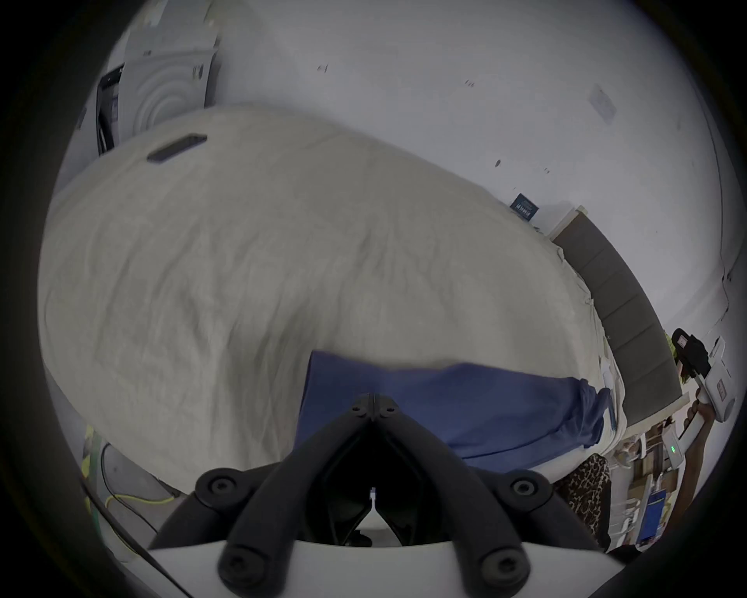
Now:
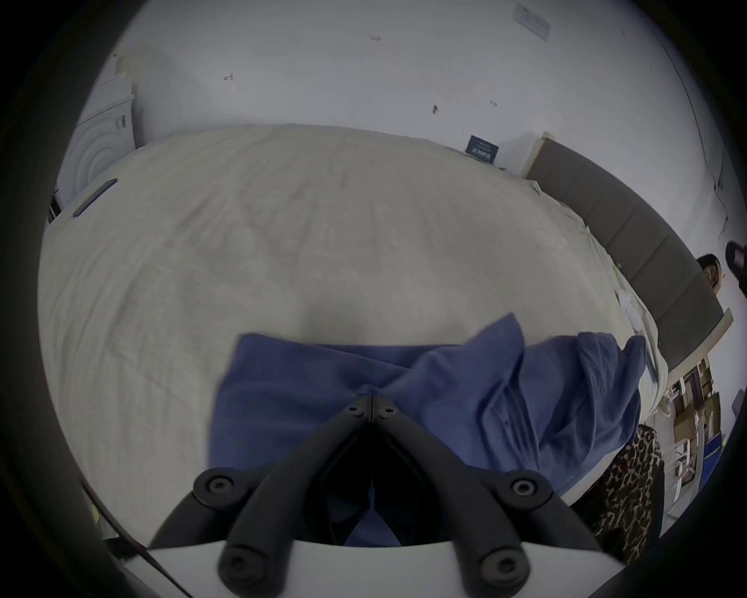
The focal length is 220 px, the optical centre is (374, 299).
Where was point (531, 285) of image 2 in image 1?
[548, 344]
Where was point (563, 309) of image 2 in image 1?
[562, 363]
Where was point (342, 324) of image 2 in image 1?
[480, 356]
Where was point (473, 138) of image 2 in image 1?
[520, 196]
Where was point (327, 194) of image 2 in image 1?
[452, 257]
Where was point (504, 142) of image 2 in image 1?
[545, 205]
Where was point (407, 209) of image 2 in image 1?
[493, 279]
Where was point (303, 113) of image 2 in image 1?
[385, 129]
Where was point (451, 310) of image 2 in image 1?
[515, 355]
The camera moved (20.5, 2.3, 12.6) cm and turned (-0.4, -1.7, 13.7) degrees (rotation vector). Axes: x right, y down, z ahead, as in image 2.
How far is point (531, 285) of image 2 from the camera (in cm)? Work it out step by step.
In image 1: (548, 344)
Lens distortion: too large to triangulate
Depth: about 26.4 cm
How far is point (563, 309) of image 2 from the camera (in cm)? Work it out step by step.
In image 1: (562, 363)
Lens distortion: too large to triangulate
Depth: about 25.3 cm
